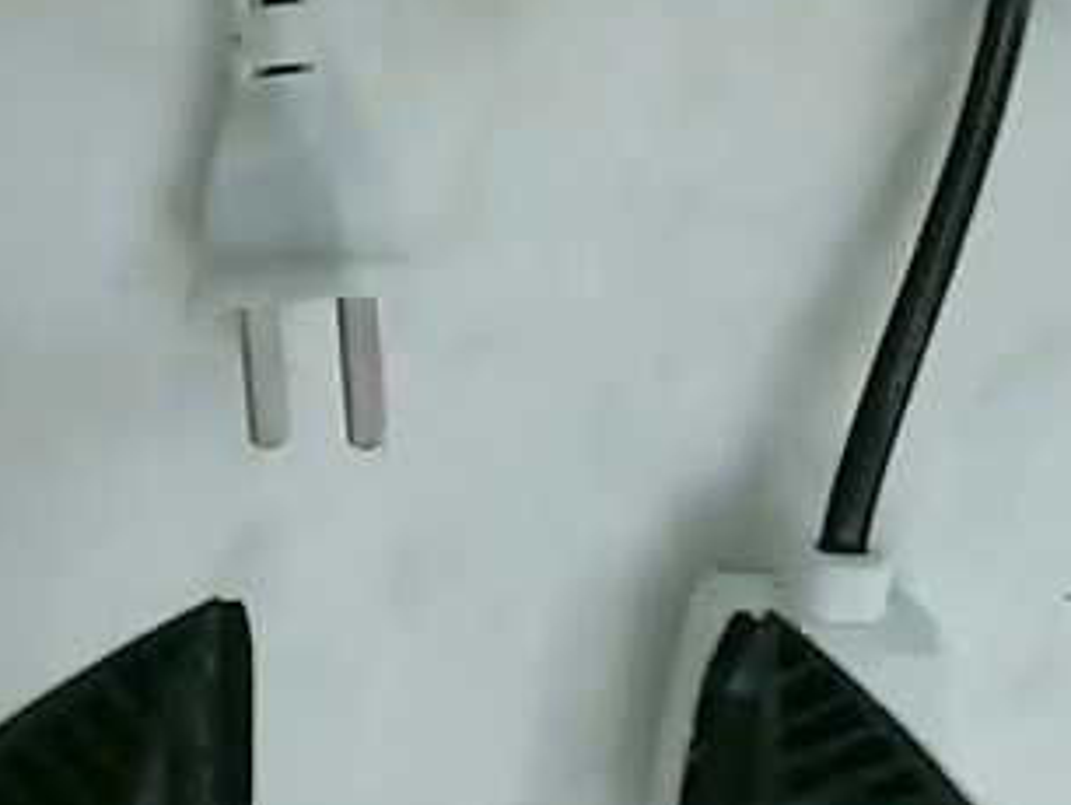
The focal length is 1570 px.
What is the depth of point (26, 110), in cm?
16.8
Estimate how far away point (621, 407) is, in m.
0.18
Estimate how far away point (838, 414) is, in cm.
18.0
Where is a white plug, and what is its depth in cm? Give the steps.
Location: (299, 229)
Edges: (206, 185), (385, 195)
Size in the image = √((385 - 206)² + (195 - 185)²) = 179 px
Physical size ≈ 1.9 cm
Depth = focal length × physical size / size in the image = 1570 × 1.9 / 179 = 16.7 cm
